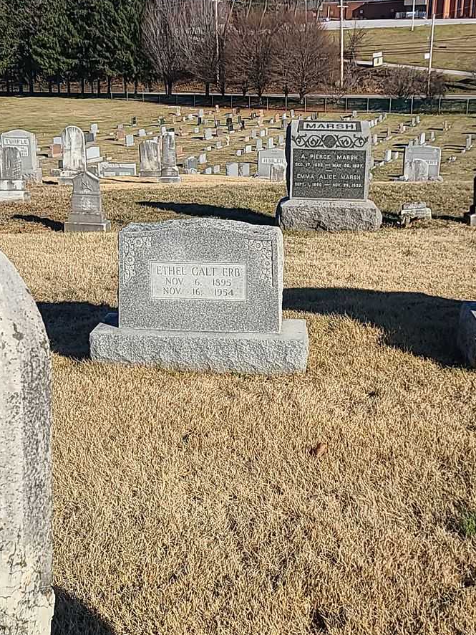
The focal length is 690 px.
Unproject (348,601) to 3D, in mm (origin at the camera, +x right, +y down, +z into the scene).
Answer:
(468, 1196, 2967)

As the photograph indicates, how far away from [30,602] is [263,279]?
411 centimetres

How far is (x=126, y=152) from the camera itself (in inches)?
1146

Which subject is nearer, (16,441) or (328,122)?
(16,441)

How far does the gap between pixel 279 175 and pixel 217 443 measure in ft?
55.1

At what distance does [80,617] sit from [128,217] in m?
10.2

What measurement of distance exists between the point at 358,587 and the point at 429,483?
40.4 inches

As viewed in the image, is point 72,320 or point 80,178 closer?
point 72,320

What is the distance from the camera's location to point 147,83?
60193 mm

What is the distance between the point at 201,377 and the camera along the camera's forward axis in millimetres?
5443

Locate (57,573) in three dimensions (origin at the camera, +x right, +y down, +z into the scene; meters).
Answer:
(-0.81, 1.15, 3.15)

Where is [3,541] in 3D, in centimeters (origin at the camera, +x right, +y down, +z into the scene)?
(-52, 50, 157)

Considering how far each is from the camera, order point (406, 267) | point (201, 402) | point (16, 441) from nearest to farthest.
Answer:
point (16, 441) < point (201, 402) < point (406, 267)

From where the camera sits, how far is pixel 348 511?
362 cm

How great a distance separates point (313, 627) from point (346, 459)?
1397 mm

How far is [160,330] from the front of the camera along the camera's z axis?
5735 mm

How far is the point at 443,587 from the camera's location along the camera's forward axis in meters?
3.05

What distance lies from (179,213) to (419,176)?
9149 mm

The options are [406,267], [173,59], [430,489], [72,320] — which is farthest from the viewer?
[173,59]

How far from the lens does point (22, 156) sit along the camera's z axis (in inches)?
751

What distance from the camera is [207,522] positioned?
3.54 m

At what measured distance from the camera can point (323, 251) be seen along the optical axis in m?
10.4

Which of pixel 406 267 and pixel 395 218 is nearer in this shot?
pixel 406 267
